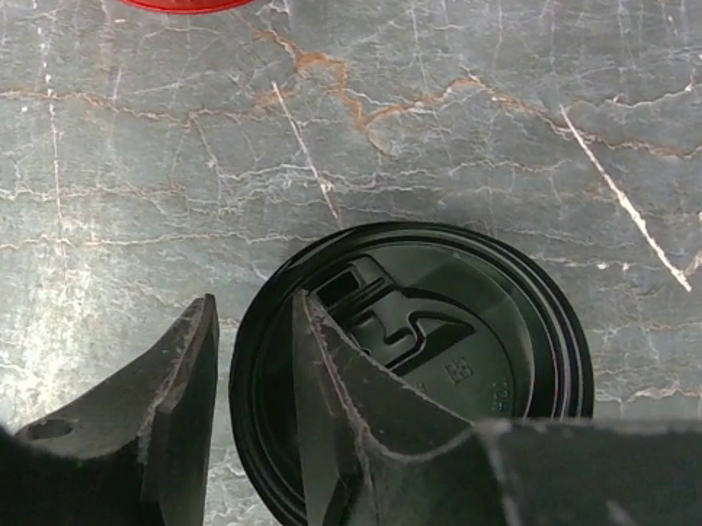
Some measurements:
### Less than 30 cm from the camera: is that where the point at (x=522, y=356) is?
Yep.

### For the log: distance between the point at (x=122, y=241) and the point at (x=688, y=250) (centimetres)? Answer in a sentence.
The vector from the point at (x=122, y=241) to the point at (x=688, y=250) has a length of 17.6 cm.

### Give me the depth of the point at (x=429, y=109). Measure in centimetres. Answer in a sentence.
The camera sees the point at (x=429, y=109) at a depth of 19.8 cm.

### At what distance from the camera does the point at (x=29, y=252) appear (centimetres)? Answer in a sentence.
The point at (x=29, y=252) lies at roughly 18.7 cm from the camera.

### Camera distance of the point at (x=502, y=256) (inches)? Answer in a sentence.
The point at (x=502, y=256) appears at a camera distance of 7.0 in.

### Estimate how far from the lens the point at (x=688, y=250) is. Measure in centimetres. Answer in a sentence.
The depth of the point at (x=688, y=250) is 21.0 cm.

